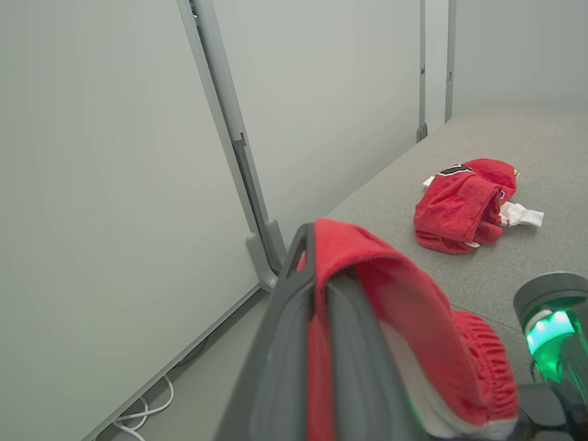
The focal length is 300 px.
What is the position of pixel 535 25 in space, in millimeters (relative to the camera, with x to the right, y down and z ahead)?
(876, -715, 953)

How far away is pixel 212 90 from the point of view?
65.7cm

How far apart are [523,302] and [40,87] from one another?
63.6 cm

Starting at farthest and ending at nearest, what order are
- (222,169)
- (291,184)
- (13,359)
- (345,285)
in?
(291,184), (222,169), (13,359), (345,285)

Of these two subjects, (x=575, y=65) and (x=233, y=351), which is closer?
(x=233, y=351)

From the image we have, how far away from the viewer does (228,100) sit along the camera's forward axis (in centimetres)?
68.8

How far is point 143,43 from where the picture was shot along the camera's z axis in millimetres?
543

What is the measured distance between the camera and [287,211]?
919mm

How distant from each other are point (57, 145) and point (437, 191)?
0.597 m

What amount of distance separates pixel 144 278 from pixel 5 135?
0.330m

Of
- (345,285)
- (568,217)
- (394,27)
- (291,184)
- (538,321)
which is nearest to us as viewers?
(345,285)

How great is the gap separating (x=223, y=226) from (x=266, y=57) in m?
0.427

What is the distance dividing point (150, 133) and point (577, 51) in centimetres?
138.3

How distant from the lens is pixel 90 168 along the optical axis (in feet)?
1.747

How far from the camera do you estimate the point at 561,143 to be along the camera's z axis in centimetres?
62.6

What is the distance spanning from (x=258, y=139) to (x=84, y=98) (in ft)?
1.211

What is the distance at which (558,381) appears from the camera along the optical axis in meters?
0.110

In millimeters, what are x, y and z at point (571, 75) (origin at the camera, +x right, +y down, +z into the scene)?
(1018, -535, 953)

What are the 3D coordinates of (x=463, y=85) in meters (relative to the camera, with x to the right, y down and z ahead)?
(0.760, -0.609, 1.245)

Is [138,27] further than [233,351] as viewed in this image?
No

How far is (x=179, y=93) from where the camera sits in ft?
1.999

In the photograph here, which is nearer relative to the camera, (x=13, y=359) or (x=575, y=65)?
(x=13, y=359)

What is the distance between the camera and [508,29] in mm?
1016
